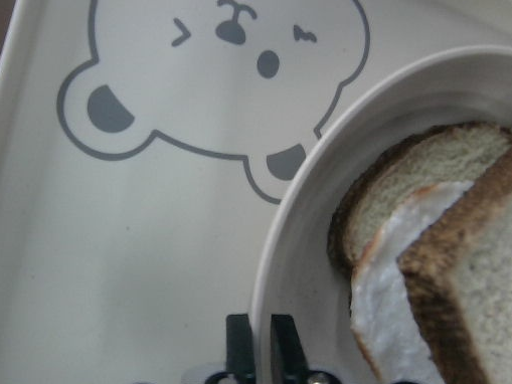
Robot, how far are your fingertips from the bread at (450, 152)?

4.0 inches

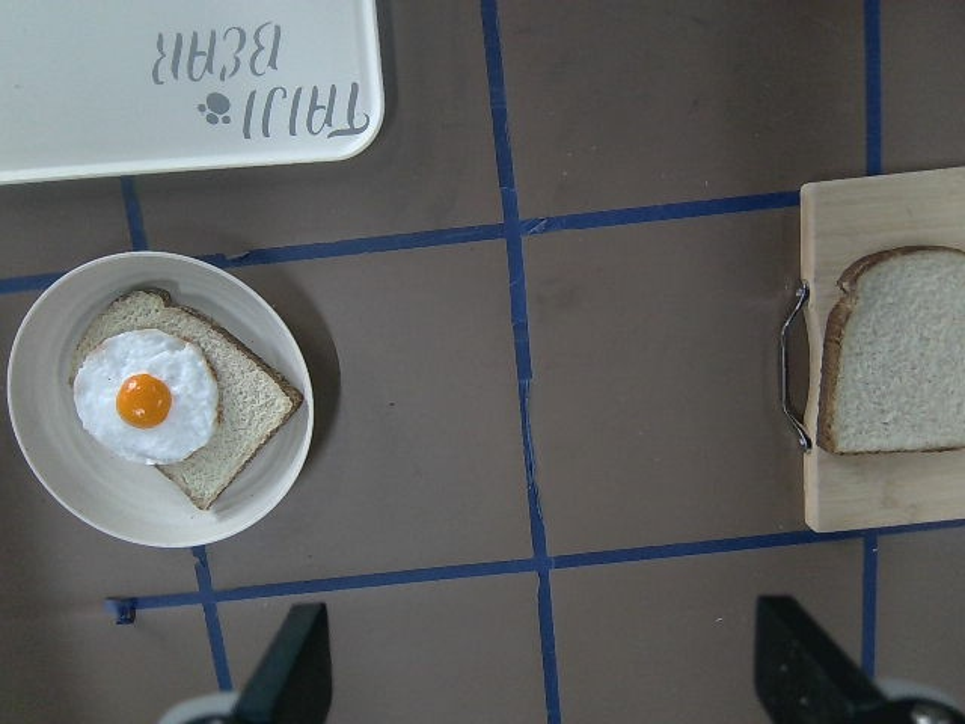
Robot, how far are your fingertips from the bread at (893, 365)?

15.4 inches

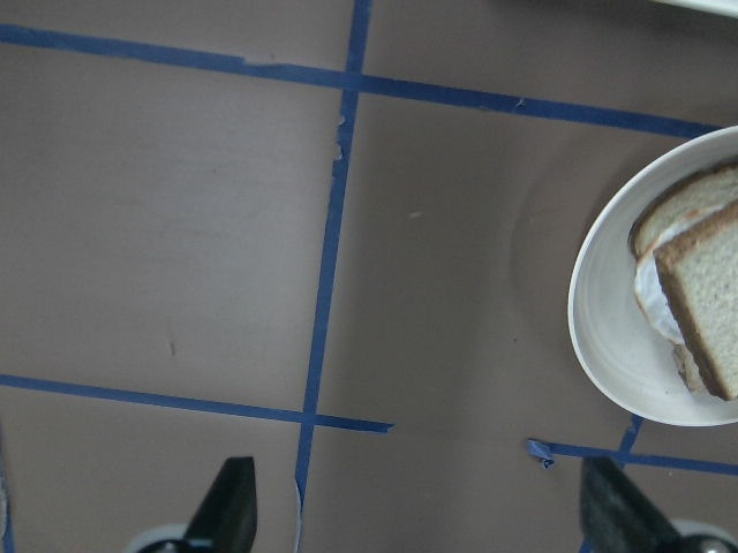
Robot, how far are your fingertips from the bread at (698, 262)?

9.1 inches

